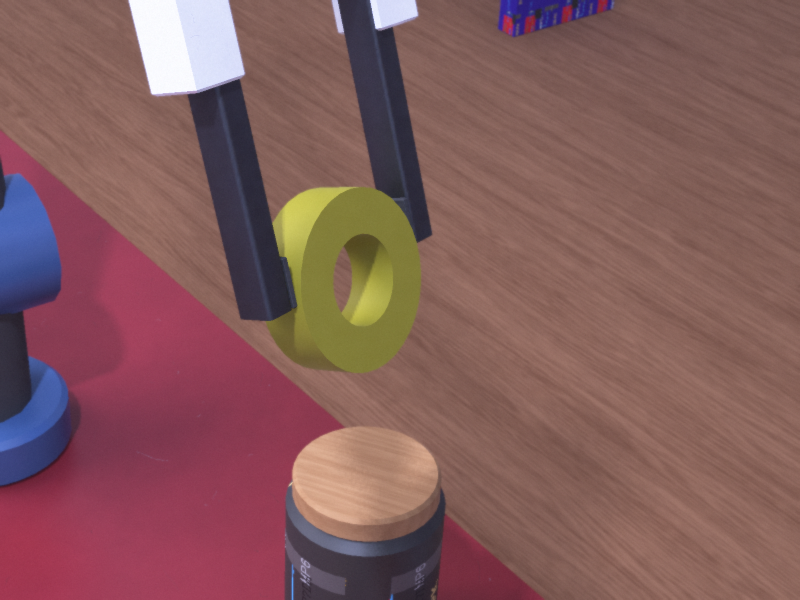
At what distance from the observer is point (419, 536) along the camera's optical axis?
72.5 centimetres

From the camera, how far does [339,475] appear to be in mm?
734

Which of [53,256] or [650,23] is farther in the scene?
[650,23]

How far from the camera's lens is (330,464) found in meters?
0.740

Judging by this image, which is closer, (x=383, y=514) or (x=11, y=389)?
(x=383, y=514)

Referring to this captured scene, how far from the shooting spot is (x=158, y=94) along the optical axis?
1.435 feet

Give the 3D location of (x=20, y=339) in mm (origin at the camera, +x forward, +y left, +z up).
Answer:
(894, 238, -25)

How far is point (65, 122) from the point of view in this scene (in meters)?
2.711

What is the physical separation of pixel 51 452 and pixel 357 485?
279 mm

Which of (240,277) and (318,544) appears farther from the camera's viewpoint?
(318,544)

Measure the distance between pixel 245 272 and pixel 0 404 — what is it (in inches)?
19.26

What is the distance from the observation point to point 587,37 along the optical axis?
318.8 centimetres

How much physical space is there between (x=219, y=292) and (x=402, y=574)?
1.560 metres

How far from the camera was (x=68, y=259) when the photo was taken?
3.717 feet

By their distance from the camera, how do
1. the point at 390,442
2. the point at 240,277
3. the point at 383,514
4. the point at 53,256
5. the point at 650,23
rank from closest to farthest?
the point at 240,277, the point at 383,514, the point at 390,442, the point at 53,256, the point at 650,23

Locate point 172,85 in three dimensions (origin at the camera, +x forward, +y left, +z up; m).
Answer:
(0.432, 0.069, 0.065)

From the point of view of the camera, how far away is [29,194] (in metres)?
0.858

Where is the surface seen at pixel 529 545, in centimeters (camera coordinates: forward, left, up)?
(180.9, -16.4, -31.1)

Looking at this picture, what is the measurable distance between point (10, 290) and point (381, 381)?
4.114 feet

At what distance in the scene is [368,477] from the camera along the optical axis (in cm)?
73.3

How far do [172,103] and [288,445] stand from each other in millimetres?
1945

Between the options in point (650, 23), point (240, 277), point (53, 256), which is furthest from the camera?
point (650, 23)

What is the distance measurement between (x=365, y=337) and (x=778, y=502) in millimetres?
1525
